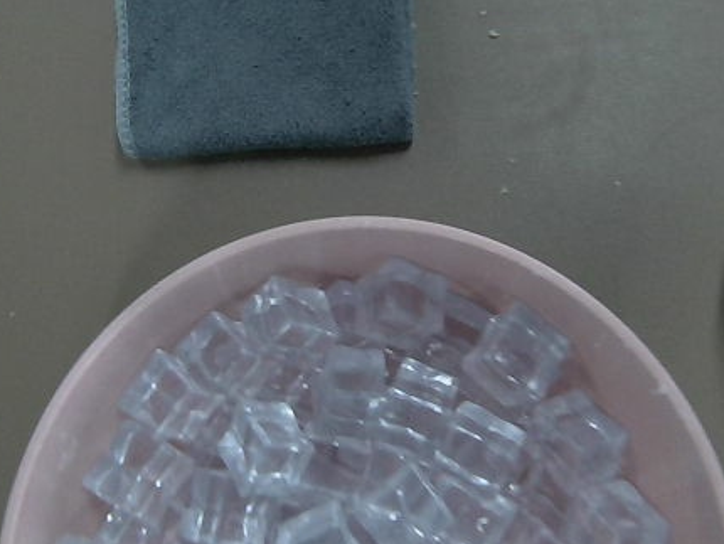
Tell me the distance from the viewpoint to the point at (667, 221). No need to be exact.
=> about 317 mm
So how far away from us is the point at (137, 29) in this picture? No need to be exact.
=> about 330 mm
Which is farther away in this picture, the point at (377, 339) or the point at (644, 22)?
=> the point at (644, 22)
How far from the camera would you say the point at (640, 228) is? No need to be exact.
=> about 318 mm
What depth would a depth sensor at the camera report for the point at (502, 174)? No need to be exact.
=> about 324 mm
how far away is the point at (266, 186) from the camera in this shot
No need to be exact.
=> about 328 mm
